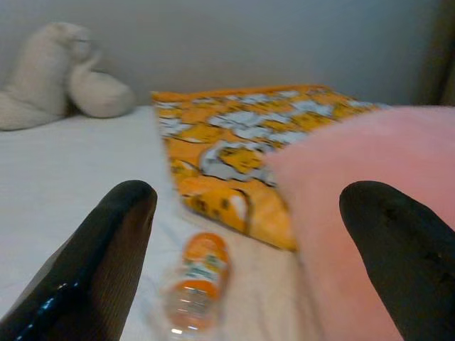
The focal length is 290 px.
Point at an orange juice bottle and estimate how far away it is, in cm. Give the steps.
Location: (192, 305)
Opposite edges: (178, 281), (222, 294)
Apparent size = √((222 − 178)² + (294 − 281)²) = 46 px
Actual size ≈ 4.6 cm
Depth = focal length × actual size / apparent size = 290 × 4.6 / 46 = 29.0 cm
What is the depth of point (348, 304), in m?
0.189
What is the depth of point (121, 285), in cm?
7.2
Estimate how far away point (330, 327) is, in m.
0.195
